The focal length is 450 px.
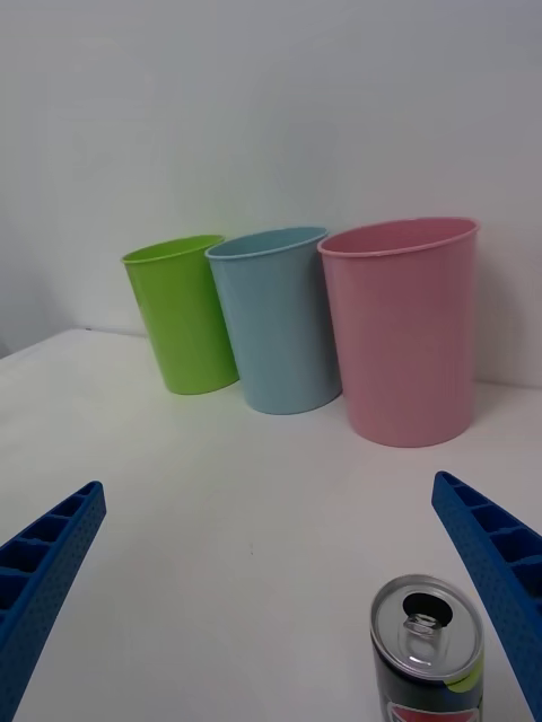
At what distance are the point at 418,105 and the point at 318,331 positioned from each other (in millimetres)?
277

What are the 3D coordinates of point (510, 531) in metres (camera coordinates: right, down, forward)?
(0.060, 0.041, 0.108)

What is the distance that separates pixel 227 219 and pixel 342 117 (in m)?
0.24

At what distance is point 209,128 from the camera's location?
65.9 cm

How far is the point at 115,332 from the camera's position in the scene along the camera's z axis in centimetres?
108.2

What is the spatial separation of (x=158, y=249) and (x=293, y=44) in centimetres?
36.1

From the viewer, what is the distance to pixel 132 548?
1.414 feet

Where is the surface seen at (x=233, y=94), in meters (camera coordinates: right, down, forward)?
(-0.046, -0.376, 0.611)

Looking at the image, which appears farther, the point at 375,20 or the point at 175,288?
the point at 175,288

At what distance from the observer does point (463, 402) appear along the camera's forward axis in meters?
0.48

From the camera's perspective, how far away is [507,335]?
539 mm

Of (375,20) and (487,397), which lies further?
(487,397)

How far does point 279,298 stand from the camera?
53.3 cm

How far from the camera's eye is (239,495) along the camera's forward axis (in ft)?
1.55

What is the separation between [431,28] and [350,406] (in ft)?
1.34

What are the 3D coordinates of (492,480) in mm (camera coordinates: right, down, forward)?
(219, 112, 426)

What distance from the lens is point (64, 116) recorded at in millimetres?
836

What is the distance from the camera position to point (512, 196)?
0.47m

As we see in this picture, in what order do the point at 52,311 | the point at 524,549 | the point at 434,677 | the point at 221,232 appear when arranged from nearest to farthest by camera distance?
the point at 524,549, the point at 434,677, the point at 221,232, the point at 52,311

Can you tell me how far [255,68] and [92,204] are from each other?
484mm

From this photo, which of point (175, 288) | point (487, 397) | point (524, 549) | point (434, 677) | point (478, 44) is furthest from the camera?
point (175, 288)

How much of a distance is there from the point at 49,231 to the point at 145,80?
0.51 m

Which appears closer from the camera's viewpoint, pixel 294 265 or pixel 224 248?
pixel 294 265
